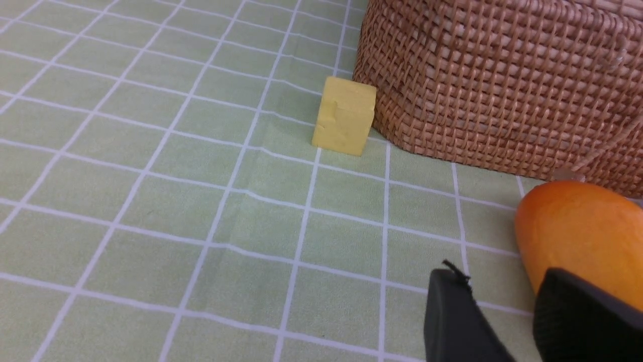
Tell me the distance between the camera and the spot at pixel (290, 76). Around 14.3 inches.
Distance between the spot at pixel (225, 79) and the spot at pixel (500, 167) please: The distance is about 8.4 inches.
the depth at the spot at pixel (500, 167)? 12.8 inches or so.
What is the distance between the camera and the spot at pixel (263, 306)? I'd estimate 8.8 inches.
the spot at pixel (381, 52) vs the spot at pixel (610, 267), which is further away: The spot at pixel (381, 52) is the farther one.
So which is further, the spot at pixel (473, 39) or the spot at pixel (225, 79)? Looks like the spot at pixel (225, 79).
